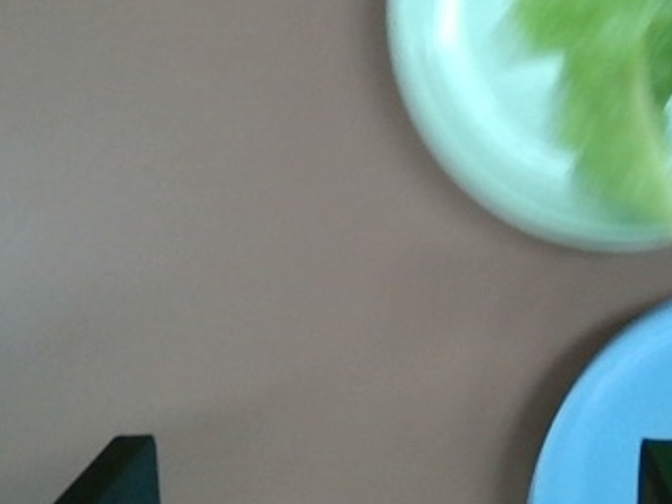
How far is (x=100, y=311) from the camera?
14.31 inches

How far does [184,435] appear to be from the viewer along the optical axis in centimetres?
36.8

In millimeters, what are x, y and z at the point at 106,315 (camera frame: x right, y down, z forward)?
(-95, 26, 364)

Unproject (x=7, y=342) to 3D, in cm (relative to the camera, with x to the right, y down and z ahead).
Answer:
(-13.5, 3.7, 36.6)

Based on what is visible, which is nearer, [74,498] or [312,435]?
[74,498]

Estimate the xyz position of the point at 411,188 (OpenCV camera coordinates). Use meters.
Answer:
(0.033, -0.028, 0.356)

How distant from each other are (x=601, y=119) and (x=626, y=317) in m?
0.092

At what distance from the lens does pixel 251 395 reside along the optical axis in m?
0.366

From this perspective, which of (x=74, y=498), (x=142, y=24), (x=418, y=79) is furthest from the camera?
(x=142, y=24)

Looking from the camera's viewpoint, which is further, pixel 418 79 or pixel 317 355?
pixel 317 355

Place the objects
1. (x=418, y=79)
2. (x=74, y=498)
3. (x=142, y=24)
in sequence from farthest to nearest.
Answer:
(x=142, y=24) → (x=418, y=79) → (x=74, y=498)

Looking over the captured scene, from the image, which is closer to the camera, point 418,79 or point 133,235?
point 418,79

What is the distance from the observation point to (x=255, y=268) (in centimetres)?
36.1

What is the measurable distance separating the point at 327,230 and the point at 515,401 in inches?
4.43

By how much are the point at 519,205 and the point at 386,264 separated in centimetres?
6.5

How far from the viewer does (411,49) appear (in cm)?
32.7

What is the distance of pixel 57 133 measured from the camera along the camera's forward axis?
0.357 meters

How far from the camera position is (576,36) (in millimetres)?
332

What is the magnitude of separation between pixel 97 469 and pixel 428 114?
21.7 cm

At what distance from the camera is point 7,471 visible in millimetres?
371

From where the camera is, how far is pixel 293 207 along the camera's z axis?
14.08 inches

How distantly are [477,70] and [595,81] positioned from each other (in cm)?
5.1

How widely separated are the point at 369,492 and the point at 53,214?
7.08 inches
